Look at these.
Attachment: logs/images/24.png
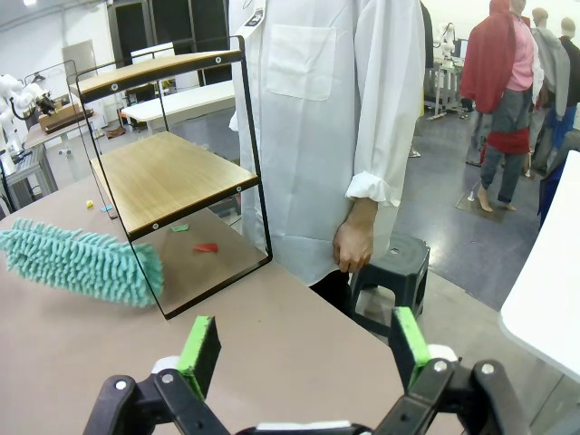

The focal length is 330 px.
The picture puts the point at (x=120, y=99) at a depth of 504.5 centimeters.
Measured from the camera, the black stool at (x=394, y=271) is 113.0 centimeters away.
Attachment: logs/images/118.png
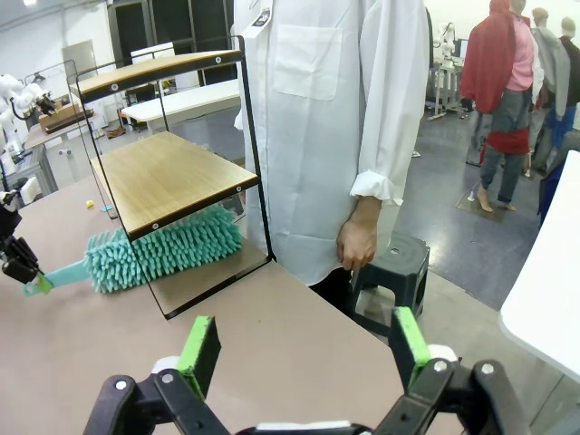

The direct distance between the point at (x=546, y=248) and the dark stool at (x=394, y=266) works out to 66.0 centimeters.
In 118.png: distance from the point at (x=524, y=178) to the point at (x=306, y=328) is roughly 302.3 centimeters
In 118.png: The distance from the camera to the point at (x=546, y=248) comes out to 51.4 centimeters.
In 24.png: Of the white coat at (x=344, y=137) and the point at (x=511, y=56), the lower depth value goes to the white coat at (x=344, y=137).
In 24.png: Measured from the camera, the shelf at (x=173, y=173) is 51.1 centimeters away.
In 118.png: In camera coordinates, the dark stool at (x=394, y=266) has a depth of 115.2 centimeters.
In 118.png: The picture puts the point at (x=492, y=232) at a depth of 188.0 centimeters.
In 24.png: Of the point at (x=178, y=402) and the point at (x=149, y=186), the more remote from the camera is the point at (x=149, y=186).
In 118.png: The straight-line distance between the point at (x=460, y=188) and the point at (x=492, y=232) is 62.1 centimeters.
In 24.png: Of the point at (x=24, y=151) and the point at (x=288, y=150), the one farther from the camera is the point at (x=24, y=151).
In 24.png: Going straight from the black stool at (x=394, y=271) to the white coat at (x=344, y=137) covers 71.5 centimeters.
